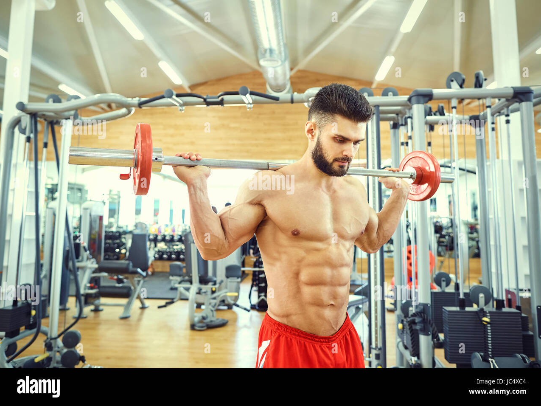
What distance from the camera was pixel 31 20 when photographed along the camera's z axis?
3.69 m

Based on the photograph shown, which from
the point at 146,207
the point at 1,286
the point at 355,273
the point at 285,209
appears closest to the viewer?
the point at 285,209

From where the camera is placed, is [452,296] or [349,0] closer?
[452,296]

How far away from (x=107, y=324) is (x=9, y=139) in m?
2.55

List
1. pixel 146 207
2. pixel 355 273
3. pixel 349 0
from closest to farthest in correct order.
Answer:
1. pixel 349 0
2. pixel 355 273
3. pixel 146 207

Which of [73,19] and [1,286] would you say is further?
[73,19]

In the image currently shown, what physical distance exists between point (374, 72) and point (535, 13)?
9.50 feet

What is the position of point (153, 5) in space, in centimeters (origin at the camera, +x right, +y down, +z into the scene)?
(-174, -293, 495)

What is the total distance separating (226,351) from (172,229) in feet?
18.8

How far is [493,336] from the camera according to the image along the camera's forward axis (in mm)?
2021

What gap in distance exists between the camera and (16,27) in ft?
11.7

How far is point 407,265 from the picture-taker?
12.6 feet

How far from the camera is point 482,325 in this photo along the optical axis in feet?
6.73

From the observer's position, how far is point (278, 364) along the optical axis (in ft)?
4.18

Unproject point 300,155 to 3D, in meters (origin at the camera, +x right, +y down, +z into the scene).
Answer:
(0.63, -1.00, 6.97)

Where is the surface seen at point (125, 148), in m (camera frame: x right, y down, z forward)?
(-3.16, -1.19, 7.27)

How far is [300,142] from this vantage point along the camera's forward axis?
701 cm

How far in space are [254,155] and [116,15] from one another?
3.40 metres

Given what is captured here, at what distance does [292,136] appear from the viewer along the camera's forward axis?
278 inches

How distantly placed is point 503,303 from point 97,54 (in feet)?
21.0

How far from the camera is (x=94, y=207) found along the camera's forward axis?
512 cm

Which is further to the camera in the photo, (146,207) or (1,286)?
(146,207)

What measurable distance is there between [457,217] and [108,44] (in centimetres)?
583
